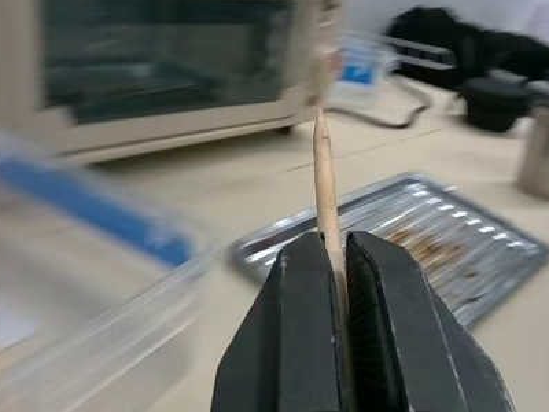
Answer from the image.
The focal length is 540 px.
The real-world distance between the point at <398, 264> and the wooden skewer at <325, 180> is approximately 5cm.
When the point at <411, 375> and the wooden skewer at <325, 180> are compared by distance to the camera, the closer is the point at <411, 375>.
Measured from the camera, the closer of the point at <398, 264> and the point at <434, 187> is the point at <398, 264>.
